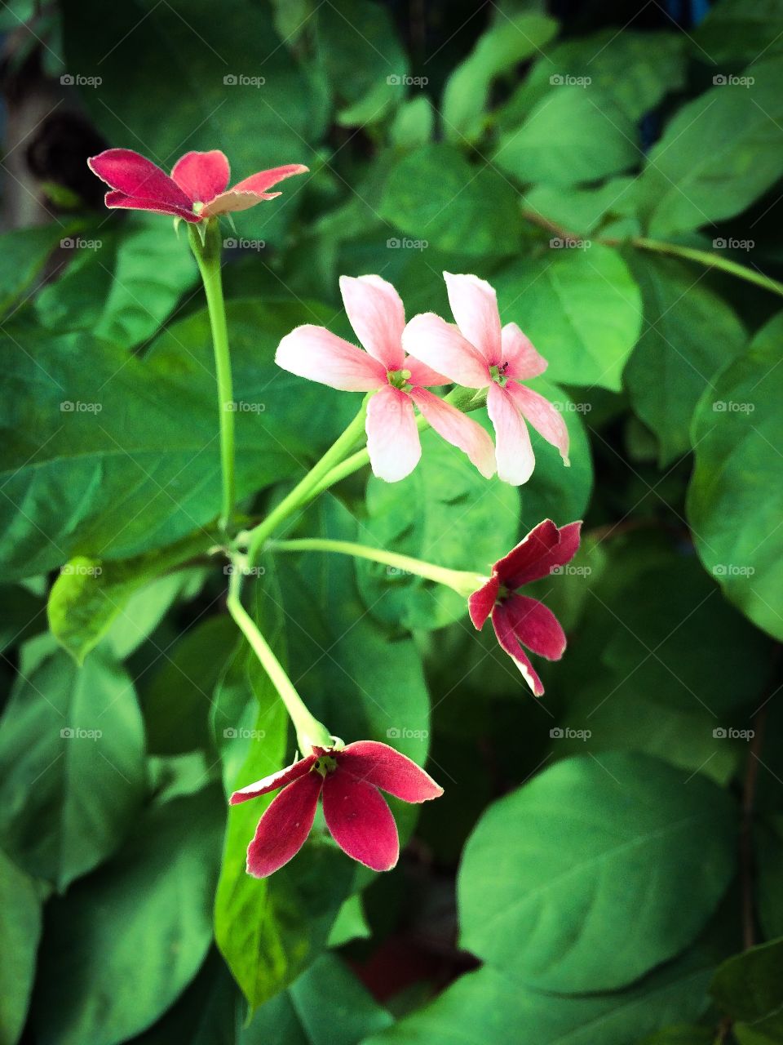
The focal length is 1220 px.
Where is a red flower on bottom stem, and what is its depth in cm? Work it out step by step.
Position in the image: (338, 801)
Edges: (257, 828), (431, 777)
Apparent span = √((431 - 257)² + (828 - 777)²) = 181 px
Physical span ≈ 2.7 cm
Depth = focal length × physical span / apparent span = 1220 × 2.7 / 181 = 18.2 cm
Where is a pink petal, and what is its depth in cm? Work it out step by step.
Position in the image: (329, 359)
Edges: (280, 343), (385, 380)
Apparent span = √((385 - 280)² + (380 - 343)²) = 111 px
Physical span ≈ 1.6 cm
Depth = focal length × physical span / apparent span = 1220 × 1.6 / 111 = 17.6 cm
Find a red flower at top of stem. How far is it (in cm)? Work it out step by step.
Position in the image: (183, 184)
Edges: (91, 170), (304, 171)
Apparent span = √((304 - 91)² + (171 - 170)²) = 213 px
Physical span ≈ 3.3 cm
Depth = focal length × physical span / apparent span = 1220 × 3.3 / 213 = 18.9 cm
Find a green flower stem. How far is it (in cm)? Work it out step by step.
Position in the image: (222, 350)
Edges: (207, 223), (227, 528)
Apparent span = √((227 - 207)² + (528 - 223)²) = 306 px
Physical span ≈ 4.9 cm
Depth = focal length × physical span / apparent span = 1220 × 4.9 / 306 = 19.5 cm
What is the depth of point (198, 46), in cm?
27.8
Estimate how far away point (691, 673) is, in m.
0.274
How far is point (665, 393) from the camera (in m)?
0.253
